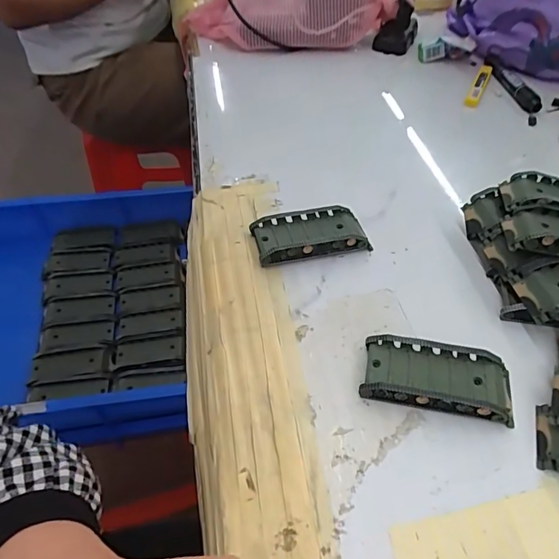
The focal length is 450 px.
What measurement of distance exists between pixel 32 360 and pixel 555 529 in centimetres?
57.9

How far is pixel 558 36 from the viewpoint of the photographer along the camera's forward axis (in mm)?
538

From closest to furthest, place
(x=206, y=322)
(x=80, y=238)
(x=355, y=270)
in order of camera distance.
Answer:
(x=206, y=322)
(x=355, y=270)
(x=80, y=238)

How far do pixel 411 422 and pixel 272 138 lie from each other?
0.680 m

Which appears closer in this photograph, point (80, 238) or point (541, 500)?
point (541, 500)

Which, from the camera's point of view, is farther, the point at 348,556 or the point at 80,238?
the point at 80,238

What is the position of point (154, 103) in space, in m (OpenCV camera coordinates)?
(-0.264, -0.374, 0.976)

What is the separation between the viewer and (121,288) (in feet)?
2.157

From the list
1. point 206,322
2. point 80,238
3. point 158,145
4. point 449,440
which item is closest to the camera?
point 449,440

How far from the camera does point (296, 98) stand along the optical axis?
0.766 m

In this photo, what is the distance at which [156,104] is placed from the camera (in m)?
0.976

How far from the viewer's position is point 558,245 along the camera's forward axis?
1.036 ft

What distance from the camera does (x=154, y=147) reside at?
110.7 cm

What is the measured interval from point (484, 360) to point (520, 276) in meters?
0.080

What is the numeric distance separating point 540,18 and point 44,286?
76.5 centimetres

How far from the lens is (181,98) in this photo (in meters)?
0.970

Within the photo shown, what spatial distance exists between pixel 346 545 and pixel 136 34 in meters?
0.980

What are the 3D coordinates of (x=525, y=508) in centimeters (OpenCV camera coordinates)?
(13.9, 13.0, 24.2)

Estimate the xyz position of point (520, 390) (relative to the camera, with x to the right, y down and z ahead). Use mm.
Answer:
(163, 75, 290)

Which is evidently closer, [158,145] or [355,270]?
[355,270]

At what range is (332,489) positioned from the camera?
25.3cm

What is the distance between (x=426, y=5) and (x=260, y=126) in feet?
1.154

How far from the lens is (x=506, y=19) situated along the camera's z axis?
60.0 cm
